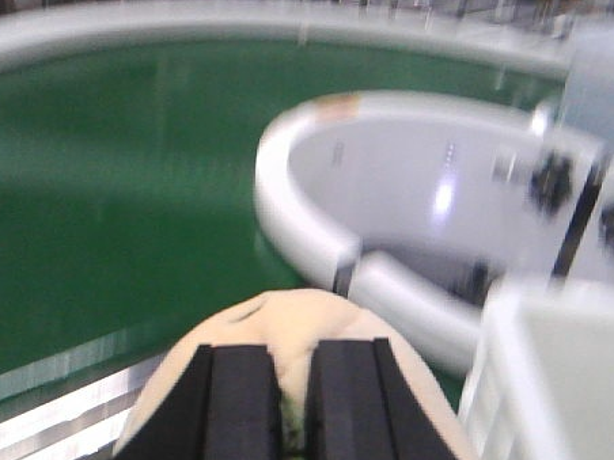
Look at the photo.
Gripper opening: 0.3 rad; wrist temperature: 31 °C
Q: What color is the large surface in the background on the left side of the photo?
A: Dark green
Q: Along the viewing direction, how far away is the pale cream ball at (306, 320)?
A: around 13 centimetres
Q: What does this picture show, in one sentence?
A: It is a blurry close-up of dark gripper fingers in front of a pale rounded object, with a white-rimmed container and a dark green surface behind.
Q: In the actual world, the pale cream ball at (306, 320) is how far from the spot at (522, 379)?
A: around 19 centimetres
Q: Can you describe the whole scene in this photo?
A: A pale, cream-colored rounded object sits at the bottom of the view, right behind two dark gripper fingers. Behind it is a dark green surface with a white-rimmed, rounded container that looks grey inside, and part of another white object is at the lower right. The image is rather blurry.
Q: What's the camera depth reading for the spot at (588, 356)?
A: around 32 centimetres
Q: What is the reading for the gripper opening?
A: 0.3 rad
